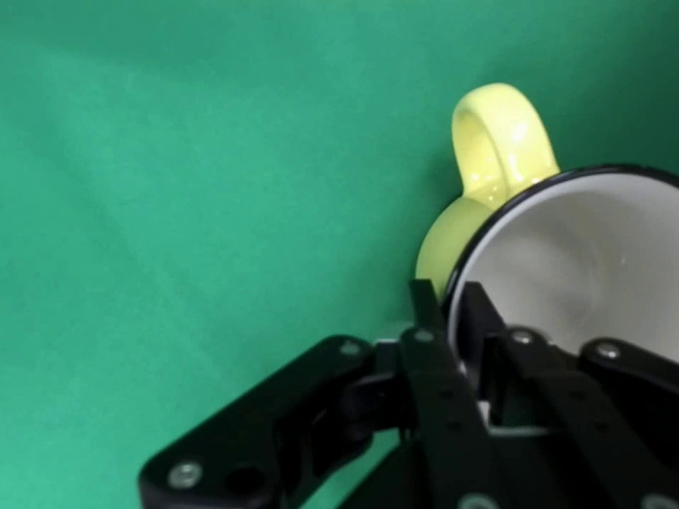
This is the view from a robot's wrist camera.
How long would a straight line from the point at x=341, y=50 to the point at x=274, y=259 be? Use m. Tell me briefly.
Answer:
The Euclidean distance from the point at x=341, y=50 to the point at x=274, y=259 measures 0.100 metres.
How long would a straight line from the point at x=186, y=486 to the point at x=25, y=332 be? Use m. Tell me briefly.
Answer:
The Euclidean distance from the point at x=186, y=486 to the point at x=25, y=332 measures 0.225 metres.
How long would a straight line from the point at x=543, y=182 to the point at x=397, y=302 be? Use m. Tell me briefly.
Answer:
The Euclidean distance from the point at x=543, y=182 to the point at x=397, y=302 measures 0.111 metres.
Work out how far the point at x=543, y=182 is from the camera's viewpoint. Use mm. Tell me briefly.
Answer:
In this image, the depth of the point at x=543, y=182 is roughly 147 millimetres.
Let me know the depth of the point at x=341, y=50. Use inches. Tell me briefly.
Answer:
Measured from the camera, the point at x=341, y=50 is 9.1 inches away.
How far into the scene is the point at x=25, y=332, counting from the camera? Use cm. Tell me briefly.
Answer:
From the lens, the point at x=25, y=332 is about 26.3 centimetres away.
